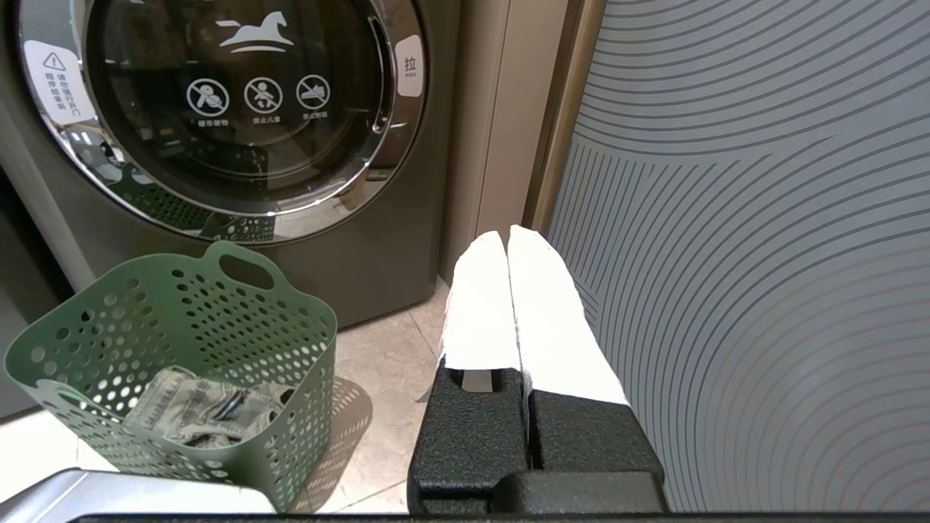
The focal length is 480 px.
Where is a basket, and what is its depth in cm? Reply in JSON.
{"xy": [181, 349], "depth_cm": 88.2}
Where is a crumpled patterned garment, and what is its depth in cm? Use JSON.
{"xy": [196, 415], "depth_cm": 81.4}
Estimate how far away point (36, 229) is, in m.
0.736
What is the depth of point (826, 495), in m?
0.415
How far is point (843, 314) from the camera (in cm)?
37.8
